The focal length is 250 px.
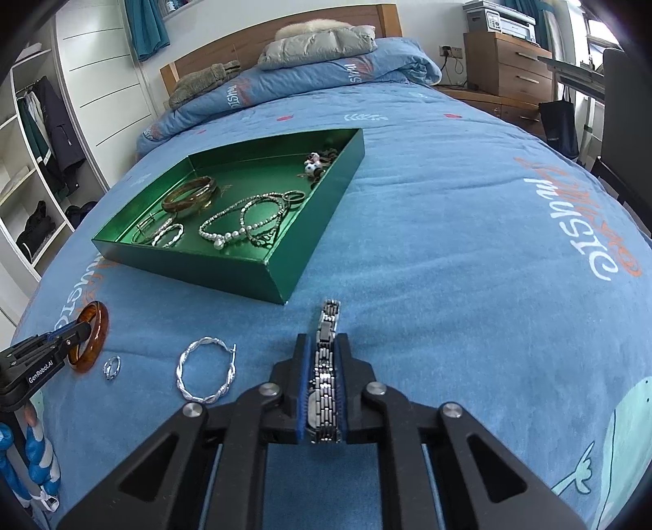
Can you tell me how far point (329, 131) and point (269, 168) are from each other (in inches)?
3.32

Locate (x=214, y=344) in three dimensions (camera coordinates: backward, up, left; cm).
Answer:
(-12.9, -4.0, 6.2)

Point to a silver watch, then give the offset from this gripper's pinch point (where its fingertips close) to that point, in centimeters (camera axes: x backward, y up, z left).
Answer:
(326, 367), offset (3.0, -0.2, 0.0)

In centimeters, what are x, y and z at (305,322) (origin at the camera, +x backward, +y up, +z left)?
(-13.0, -2.5, 0.9)

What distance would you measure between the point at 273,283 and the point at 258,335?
30mm

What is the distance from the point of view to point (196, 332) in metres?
0.137

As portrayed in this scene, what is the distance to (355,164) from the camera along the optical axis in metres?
0.231

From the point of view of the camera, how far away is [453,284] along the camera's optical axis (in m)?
0.128

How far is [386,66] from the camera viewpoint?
2.556ft

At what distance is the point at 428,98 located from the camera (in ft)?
1.781

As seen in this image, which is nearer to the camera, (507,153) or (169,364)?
(169,364)

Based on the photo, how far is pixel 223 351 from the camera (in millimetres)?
125

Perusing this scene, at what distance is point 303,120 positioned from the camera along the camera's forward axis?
1.498ft

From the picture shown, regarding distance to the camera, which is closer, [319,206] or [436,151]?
[319,206]

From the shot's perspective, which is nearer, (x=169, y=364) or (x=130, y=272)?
(x=169, y=364)

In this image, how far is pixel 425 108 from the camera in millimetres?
436

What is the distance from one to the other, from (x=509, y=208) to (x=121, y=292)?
35.7 centimetres

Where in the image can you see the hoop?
(206, 369)

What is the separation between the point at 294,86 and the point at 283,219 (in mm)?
1009
